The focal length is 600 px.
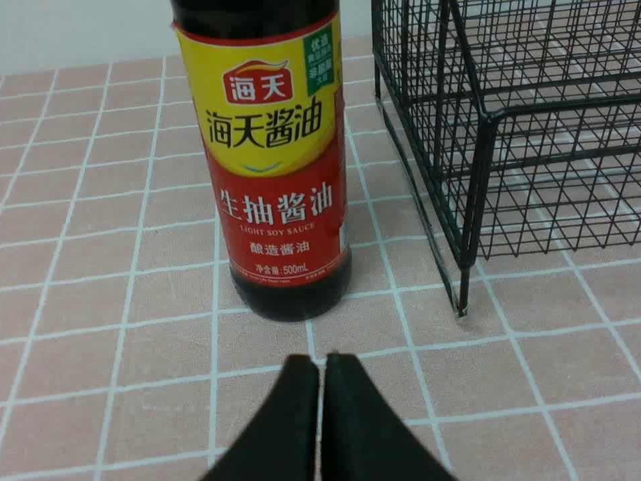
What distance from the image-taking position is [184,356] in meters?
0.298

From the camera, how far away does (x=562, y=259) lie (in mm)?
333

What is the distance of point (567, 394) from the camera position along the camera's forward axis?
0.890ft

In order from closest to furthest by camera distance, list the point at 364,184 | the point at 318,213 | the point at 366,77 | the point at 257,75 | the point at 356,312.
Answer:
the point at 257,75 → the point at 318,213 → the point at 356,312 → the point at 364,184 → the point at 366,77

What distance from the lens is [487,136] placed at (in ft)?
0.766

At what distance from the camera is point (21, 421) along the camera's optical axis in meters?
0.274

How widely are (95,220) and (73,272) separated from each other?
45mm

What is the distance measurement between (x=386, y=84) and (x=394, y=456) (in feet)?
1.260

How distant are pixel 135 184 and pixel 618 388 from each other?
12.14 inches

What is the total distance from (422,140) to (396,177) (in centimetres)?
3.8

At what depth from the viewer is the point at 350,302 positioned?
0.318 metres

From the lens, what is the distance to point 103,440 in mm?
265

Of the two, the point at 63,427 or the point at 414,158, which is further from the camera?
the point at 414,158

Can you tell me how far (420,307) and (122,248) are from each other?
0.179 meters

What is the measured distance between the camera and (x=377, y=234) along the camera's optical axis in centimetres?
35.6

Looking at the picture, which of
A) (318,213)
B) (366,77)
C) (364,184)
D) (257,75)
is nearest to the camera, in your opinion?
(257,75)

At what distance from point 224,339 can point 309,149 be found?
117 mm

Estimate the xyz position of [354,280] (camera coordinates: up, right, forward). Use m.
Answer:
(-0.022, 0.018, 0.330)

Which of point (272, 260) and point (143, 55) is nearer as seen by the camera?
point (272, 260)

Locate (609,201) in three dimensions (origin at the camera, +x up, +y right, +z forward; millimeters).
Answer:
(23, 171, 363)

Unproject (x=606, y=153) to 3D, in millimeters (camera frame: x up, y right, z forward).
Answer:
(42, 137, 295)

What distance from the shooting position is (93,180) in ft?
1.353

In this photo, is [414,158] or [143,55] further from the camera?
[143,55]
